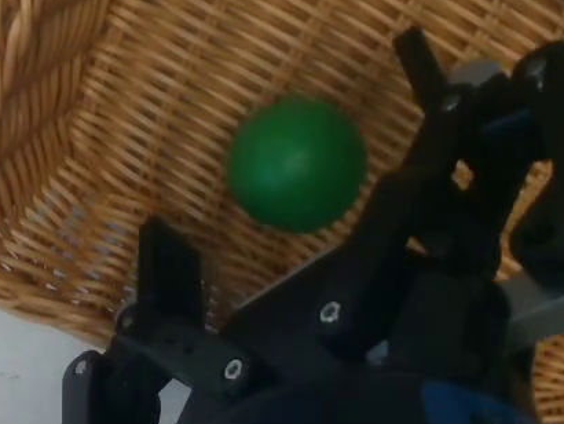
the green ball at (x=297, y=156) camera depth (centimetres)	25
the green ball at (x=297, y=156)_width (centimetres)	4
